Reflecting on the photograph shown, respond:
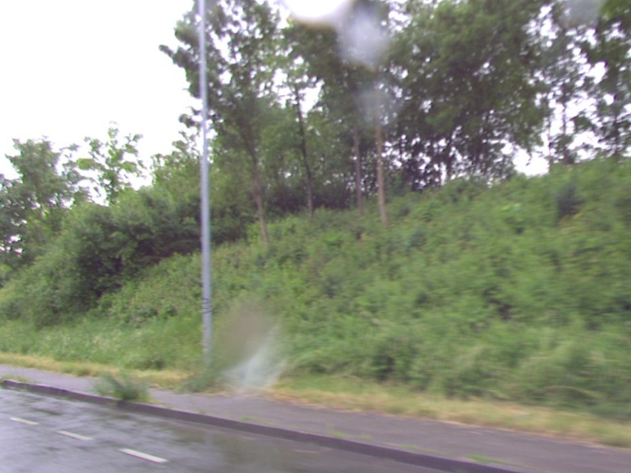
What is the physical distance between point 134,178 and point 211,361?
28.8 metres

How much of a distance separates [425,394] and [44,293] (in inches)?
893

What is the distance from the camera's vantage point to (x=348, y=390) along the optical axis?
10982 millimetres

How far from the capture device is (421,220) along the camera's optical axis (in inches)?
656

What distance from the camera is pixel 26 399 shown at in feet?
49.9

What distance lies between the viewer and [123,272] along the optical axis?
2696 centimetres

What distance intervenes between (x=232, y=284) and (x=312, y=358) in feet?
23.2

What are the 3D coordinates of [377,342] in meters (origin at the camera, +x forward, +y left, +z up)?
(11.16, -1.01, -1.67)

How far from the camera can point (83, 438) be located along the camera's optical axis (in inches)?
1033

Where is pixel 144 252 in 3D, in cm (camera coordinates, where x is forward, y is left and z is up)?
(2783, 630, -66)

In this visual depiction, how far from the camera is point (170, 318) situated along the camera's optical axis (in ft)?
68.5

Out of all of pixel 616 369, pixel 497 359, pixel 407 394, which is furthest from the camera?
pixel 407 394

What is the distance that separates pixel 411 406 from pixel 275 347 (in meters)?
4.84

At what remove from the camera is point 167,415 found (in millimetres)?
10599

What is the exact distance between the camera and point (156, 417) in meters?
10.8

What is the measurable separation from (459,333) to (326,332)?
345 cm

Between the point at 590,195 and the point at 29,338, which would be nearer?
the point at 590,195

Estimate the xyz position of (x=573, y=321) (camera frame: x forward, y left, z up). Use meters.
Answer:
(9.84, -3.85, -1.22)

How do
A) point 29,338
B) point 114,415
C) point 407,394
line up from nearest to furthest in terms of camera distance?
point 407,394
point 114,415
point 29,338

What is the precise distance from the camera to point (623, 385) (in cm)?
762

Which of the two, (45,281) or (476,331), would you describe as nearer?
(476,331)

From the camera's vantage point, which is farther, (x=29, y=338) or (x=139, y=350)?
(x=29, y=338)

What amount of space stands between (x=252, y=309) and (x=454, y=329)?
7.30 metres
